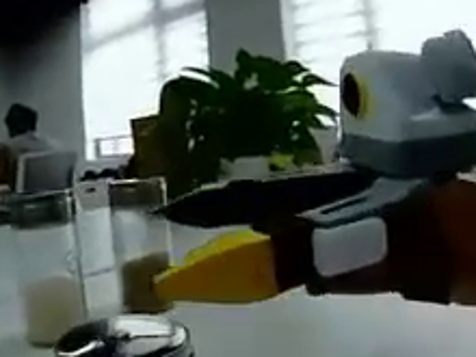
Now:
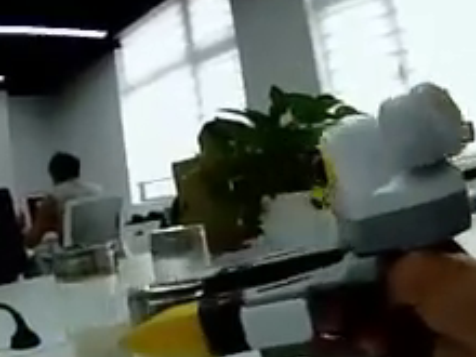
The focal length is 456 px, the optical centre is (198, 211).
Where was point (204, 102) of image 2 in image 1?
[167, 62]
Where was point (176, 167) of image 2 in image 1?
[135, 124]
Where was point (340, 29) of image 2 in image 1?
[312, 2]
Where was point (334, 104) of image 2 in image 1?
[301, 72]
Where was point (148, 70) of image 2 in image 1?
[113, 27]
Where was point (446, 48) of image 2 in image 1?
[418, 30]
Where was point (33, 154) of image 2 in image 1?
out of view
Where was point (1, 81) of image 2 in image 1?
out of view
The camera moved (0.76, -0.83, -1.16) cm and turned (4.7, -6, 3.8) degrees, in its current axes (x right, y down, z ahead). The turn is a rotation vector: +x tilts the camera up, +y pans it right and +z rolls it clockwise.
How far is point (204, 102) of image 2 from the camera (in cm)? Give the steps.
Same point in image 1: (167, 62)
Lens distortion: too large to triangulate
Estimated depth ≈ 352.6 cm
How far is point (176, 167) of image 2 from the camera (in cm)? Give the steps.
Same point in image 1: (135, 124)
Lens distortion: small
Corrected for the turn = (135, 124) rotated by (-4.7, 6, -3.8) degrees = (179, 166)
Shift in x = 179 − 176 = 3 px, too small to triangulate
Estimated depth ≈ 124.0 cm
